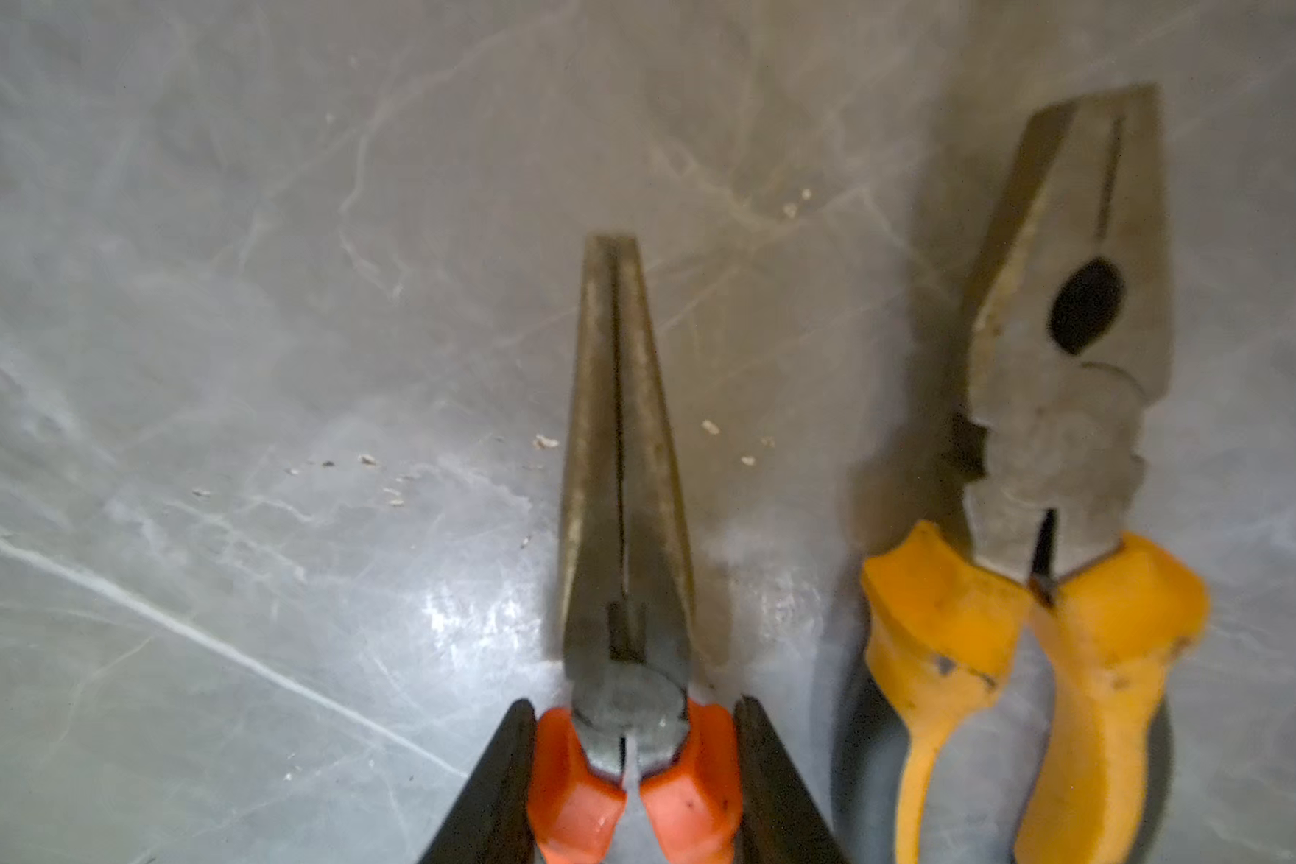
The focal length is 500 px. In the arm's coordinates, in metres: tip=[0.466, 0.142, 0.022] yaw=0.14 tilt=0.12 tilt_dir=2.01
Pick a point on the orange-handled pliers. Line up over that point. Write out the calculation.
Orange-handled pliers: at (721, 784)
Going straight down, the gripper lands at: (628, 728)
Offset right in the picture ≈ 0.014 m
Offset up in the picture ≈ 0.009 m, after correcting for the viewing angle (in raw pixels, the point is below the landing spot)
Picture right, in the arm's axes = (cos(yaw), sin(yaw)) = (cos(0.14), sin(0.14)) = (0.990, 0.140)
Picture up, in the arm's axes = (-sin(yaw), cos(yaw)) = (-0.140, 0.990)
Move = offset right × picture right + offset up × picture up = 0.014 × (0.990, 0.140) + 0.009 × (-0.140, 0.990) = (0.013, 0.011) m
New position = tip + move = (0.466, 0.142) + (0.013, 0.011) = (0.479, 0.153) m
Distance to move = √(0.013² + 0.011²) = 0.017 m
Lined up before the move (within 0.02 m)? 0.017 < 0.02, so yes
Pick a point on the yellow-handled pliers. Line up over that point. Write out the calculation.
Yellow-handled pliers: at (1069, 289)
Going straight down, the gripper lands at: (628, 728)
Offset right in the picture ≈ 0.058 m
Offset up in the picture ≈ 0.076 m
Picture right, in the arm's axes = (cos(yaw), sin(yaw)) = (cos(0.14), sin(0.14)) = (0.990, 0.140)
Picture up, in the arm's axes = (-sin(yaw), cos(yaw)) = (-0.140, 0.990)
Move = offset right × picture right + offset up × picture up = 0.058 × (0.990, 0.140) + 0.076 × (-0.140, 0.990) = (0.047, 0.083) m
New position = tip + move = (0.466, 0.142) + (0.047, 0.083) = (0.513, 0.225) m
Distance to move = √(0.047² + 0.083²) = 0.095 m
Lined up before the move (within 0.02 m)? 0.095 ≥ 0.02, so no
